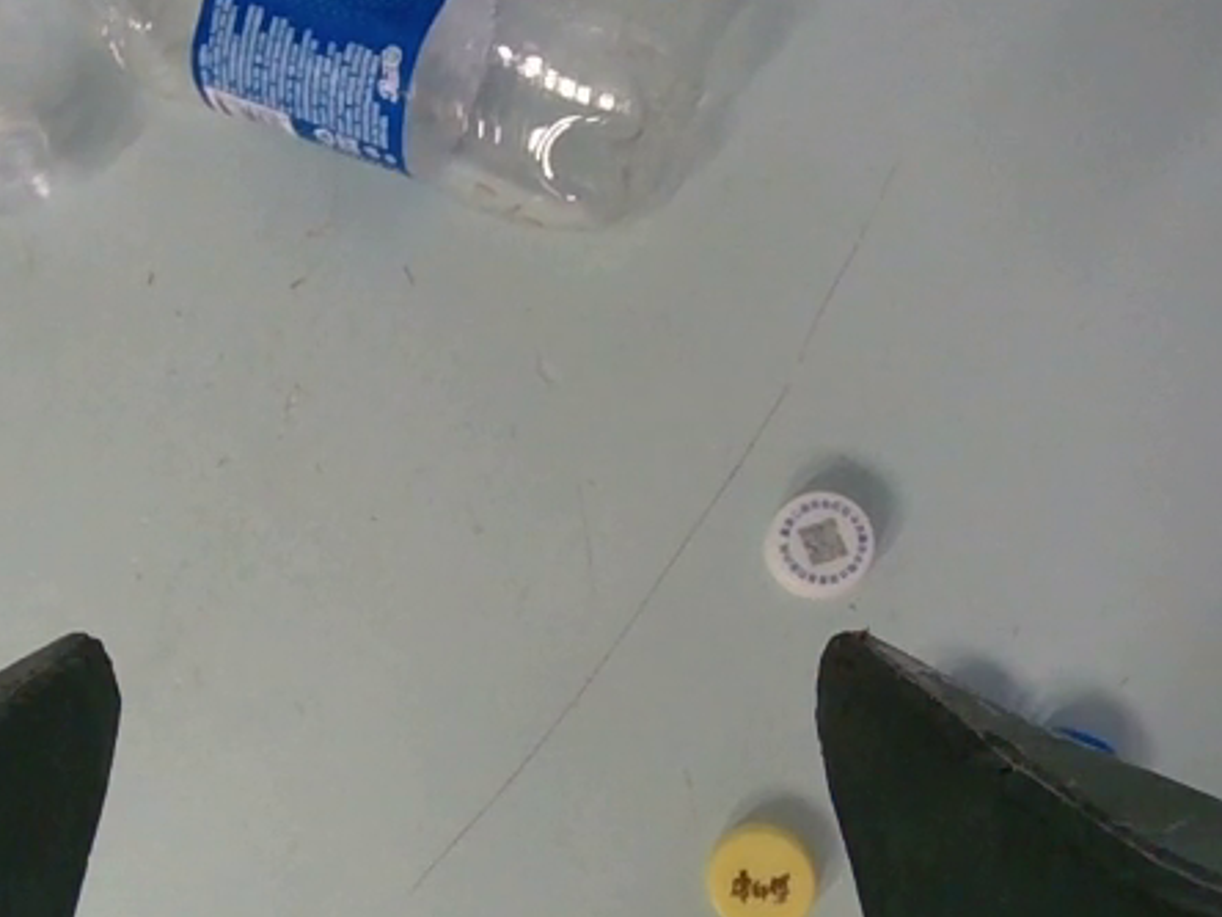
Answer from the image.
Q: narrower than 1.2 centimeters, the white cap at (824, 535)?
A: no
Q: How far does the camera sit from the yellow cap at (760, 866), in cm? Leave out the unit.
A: 32.6
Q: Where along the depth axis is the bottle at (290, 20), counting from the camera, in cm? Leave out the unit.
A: 34.0
